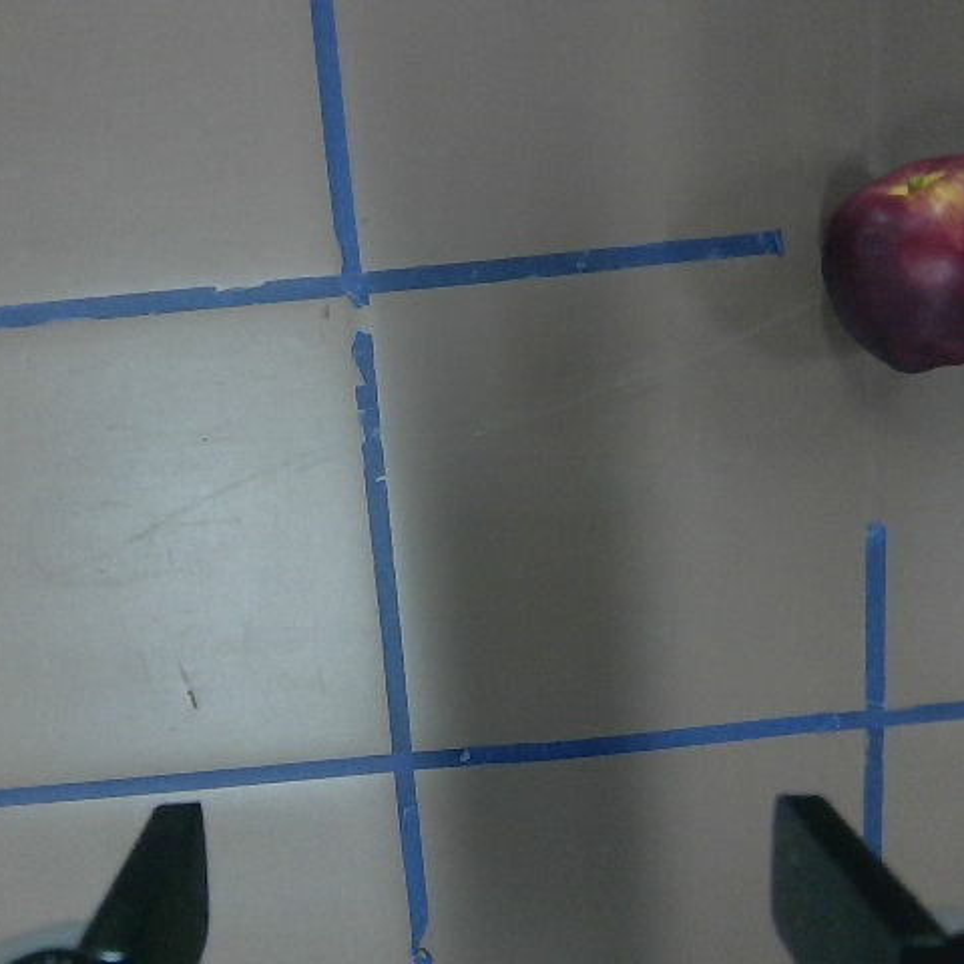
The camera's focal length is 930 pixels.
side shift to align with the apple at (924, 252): 19cm to the right
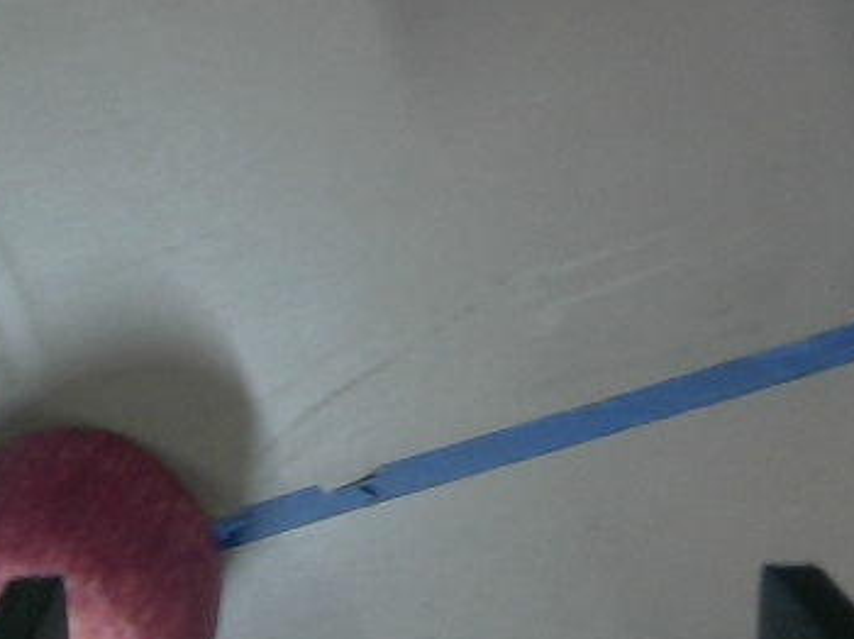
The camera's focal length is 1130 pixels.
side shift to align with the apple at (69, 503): 7cm to the left
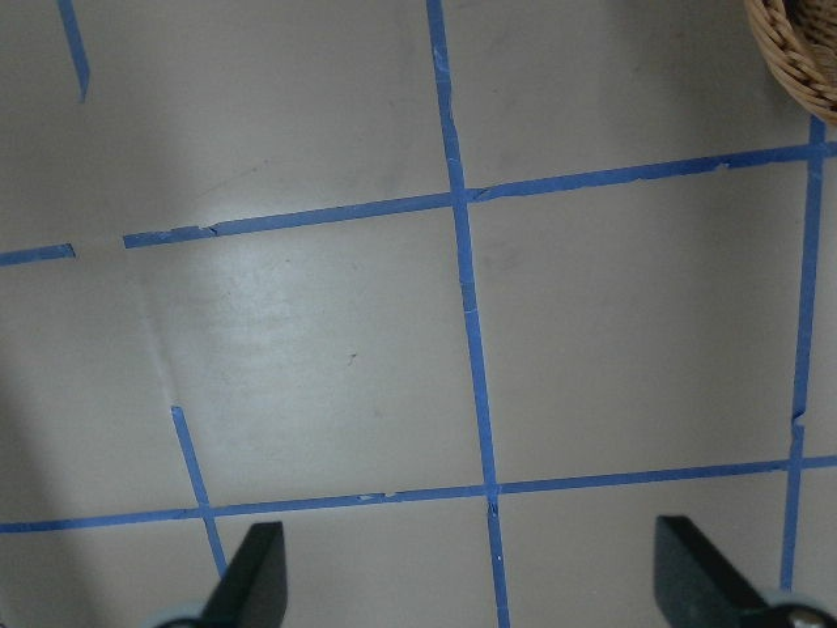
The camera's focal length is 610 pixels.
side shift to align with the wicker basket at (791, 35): 18cm to the right
